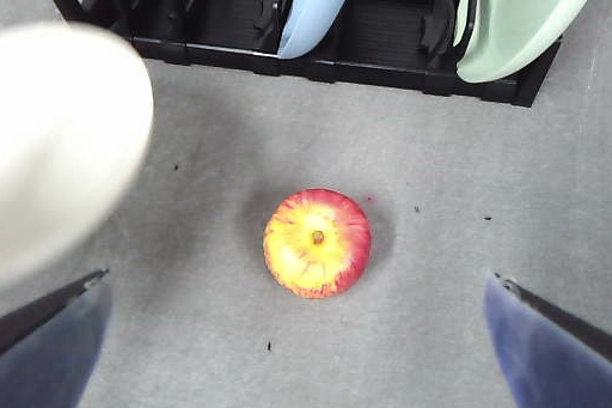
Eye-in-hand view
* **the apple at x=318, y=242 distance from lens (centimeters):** 34
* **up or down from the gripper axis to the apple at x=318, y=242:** down
